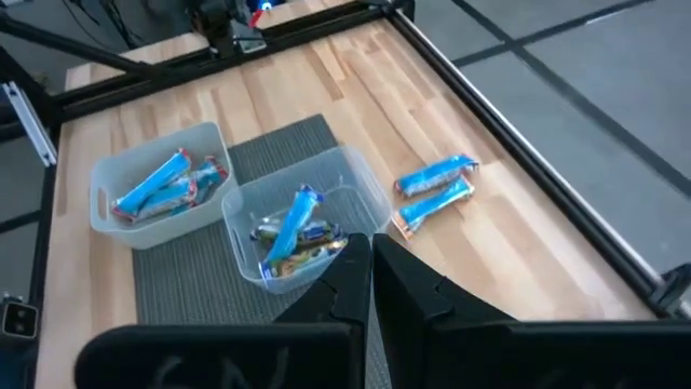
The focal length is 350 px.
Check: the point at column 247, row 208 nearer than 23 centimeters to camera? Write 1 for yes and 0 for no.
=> 0
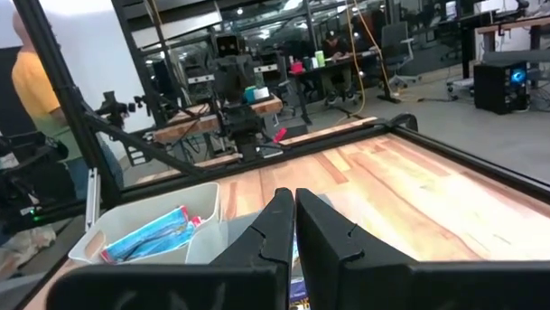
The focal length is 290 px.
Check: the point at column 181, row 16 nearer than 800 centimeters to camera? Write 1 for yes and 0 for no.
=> 1
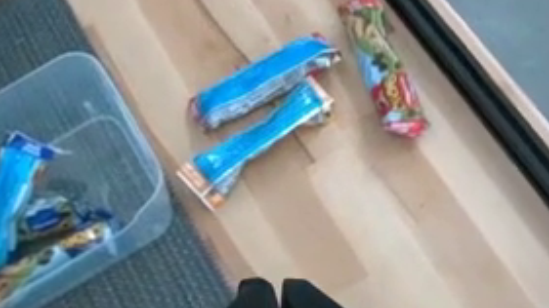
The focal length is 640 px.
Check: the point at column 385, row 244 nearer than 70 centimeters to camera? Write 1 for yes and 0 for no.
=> 1
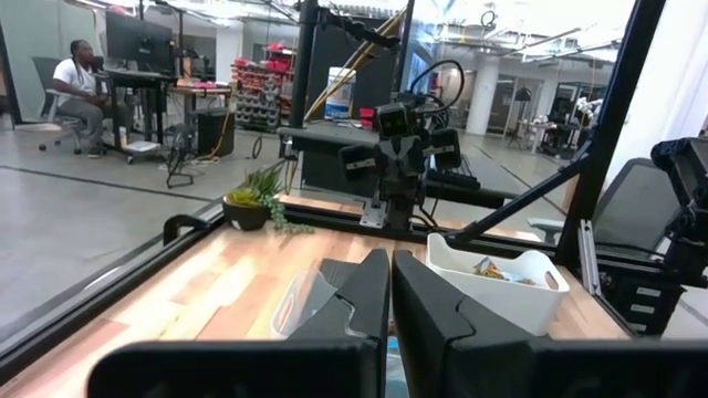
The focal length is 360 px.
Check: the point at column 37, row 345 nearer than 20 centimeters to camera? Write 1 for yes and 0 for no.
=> 0
